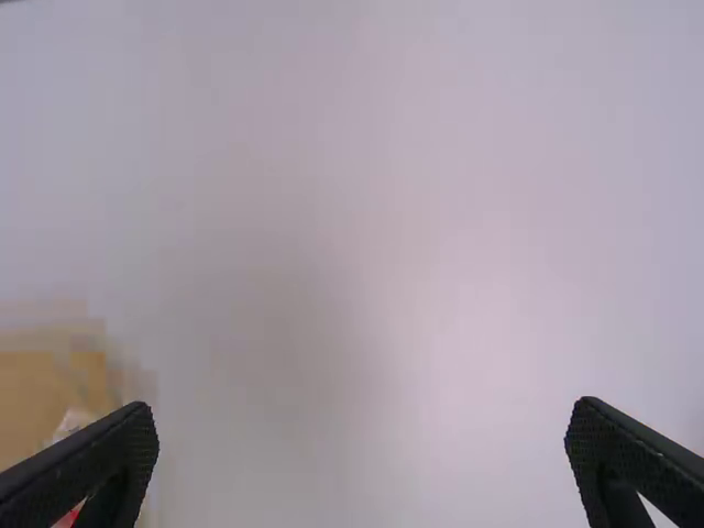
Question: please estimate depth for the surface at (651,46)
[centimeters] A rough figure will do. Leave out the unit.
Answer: 27

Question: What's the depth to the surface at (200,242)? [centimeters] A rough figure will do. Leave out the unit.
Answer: 23

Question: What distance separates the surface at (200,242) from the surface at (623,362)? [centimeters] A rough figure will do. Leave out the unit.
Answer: 25

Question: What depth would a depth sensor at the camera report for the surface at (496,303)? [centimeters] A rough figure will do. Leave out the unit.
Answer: 24

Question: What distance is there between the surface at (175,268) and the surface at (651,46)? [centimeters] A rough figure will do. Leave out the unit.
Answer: 32

